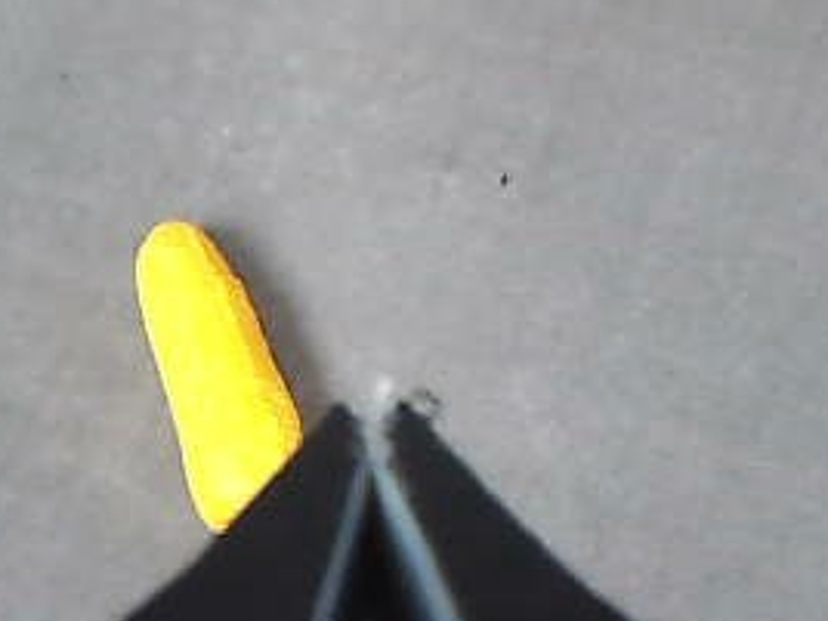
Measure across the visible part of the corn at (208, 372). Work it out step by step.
Real size: about 4.2 cm
Edges: (162, 385), (275, 354)
Size in the image = sqrt((275 - 162)^2 + (385 - 354)^2) = 117 px
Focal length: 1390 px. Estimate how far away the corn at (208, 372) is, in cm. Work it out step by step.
Depth = focal length * real size / size in the image = 1390 * 4.2 / 117 = 49.9 cm
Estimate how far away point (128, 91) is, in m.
0.622
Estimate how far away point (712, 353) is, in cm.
49.7
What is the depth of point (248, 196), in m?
0.579
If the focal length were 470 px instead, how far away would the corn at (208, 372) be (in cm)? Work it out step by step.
Depth = focal length * real size / size in the image = 470 * 4.2 / 117 = 16.9 cm
